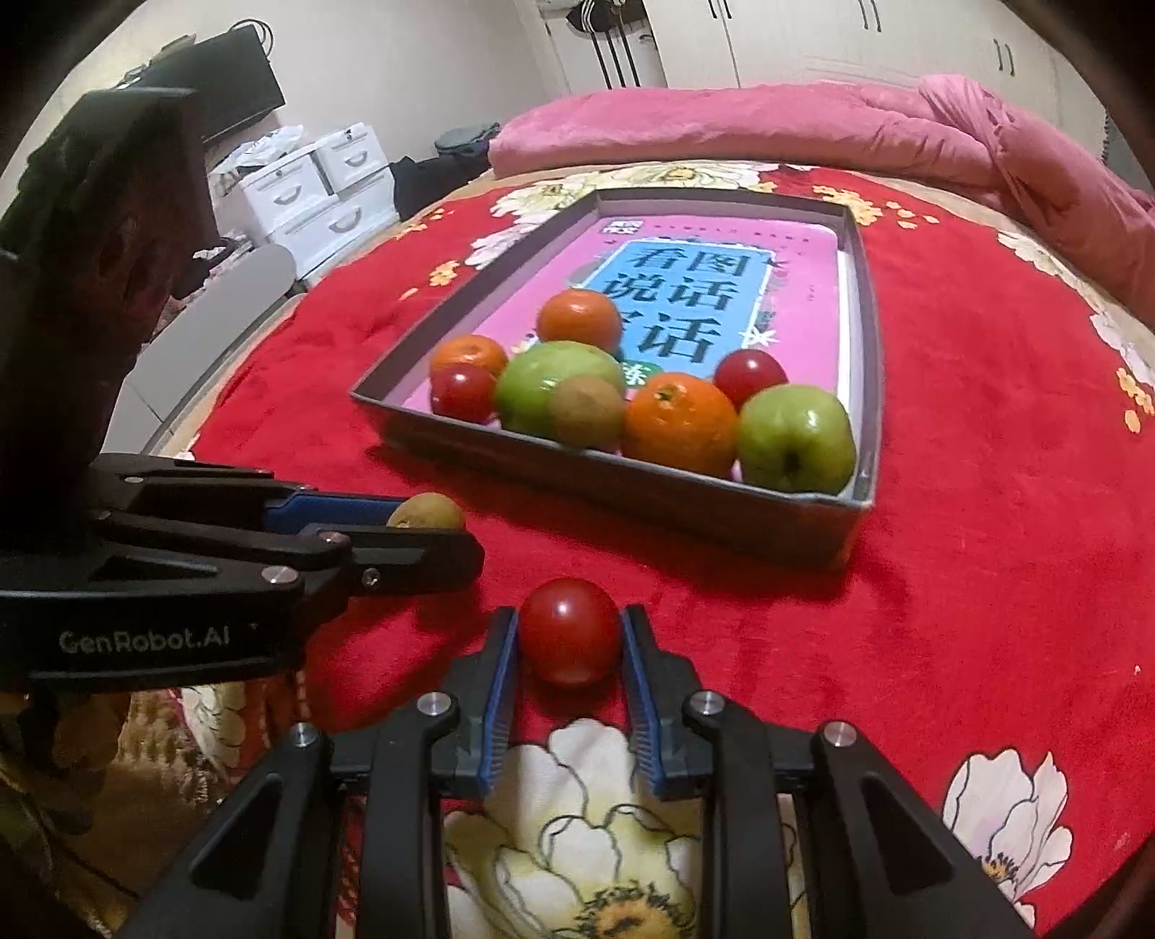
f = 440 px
To pick up the cherry tomato, how wide is it across, in centimetres? Answer in JSON.
=> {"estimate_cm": 2.6}
Checking: how far is the cherry tomato from my camera right now, in centimetres? Answer in JSON.
=> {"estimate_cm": 10.2}
